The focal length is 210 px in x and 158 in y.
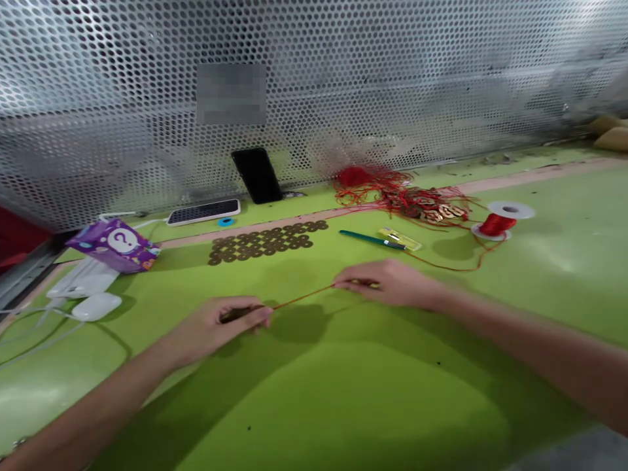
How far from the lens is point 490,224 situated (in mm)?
338

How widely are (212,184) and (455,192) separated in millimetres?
620

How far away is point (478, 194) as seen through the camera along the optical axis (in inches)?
18.36

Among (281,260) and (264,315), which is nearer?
(264,315)

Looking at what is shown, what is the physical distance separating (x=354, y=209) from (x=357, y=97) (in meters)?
0.539

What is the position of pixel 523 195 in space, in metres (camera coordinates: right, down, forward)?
(0.478, -0.122, 0.445)

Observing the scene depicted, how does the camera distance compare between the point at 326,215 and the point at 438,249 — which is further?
the point at 326,215

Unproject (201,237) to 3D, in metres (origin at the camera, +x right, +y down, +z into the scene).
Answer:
(-0.237, 0.006, 0.446)

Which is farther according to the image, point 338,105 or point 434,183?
point 338,105

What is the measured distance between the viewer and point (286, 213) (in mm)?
486

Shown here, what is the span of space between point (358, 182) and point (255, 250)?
0.374 meters

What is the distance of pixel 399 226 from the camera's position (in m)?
0.391

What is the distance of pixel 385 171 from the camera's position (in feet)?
2.039

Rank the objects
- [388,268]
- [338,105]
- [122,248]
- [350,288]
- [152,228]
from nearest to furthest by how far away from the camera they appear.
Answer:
[388,268] → [350,288] → [122,248] → [152,228] → [338,105]

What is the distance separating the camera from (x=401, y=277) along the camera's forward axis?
0.208 meters

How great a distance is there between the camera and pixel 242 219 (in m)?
0.482

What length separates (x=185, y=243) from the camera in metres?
0.438

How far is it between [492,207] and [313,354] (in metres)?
0.384

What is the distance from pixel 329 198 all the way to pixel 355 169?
0.167 m

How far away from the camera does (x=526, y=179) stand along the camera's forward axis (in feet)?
1.641

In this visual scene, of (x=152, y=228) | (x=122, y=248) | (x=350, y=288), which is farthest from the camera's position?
(x=152, y=228)

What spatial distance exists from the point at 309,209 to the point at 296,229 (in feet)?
0.316

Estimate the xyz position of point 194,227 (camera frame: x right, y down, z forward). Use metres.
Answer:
(-0.271, -0.023, 0.479)
